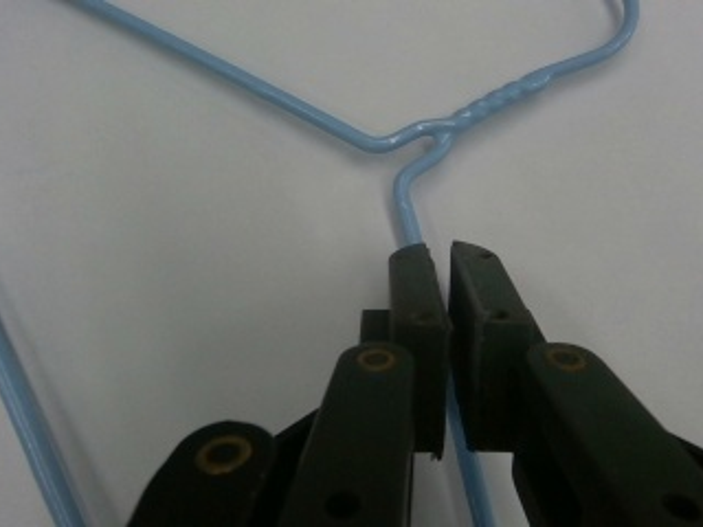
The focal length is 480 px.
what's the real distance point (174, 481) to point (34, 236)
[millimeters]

102 millimeters

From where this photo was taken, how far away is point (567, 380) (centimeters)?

6.4 centimeters

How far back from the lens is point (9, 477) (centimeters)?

11.1 centimeters

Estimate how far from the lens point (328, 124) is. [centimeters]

13.4 centimeters

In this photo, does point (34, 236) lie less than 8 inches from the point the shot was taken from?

yes

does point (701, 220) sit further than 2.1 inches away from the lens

yes

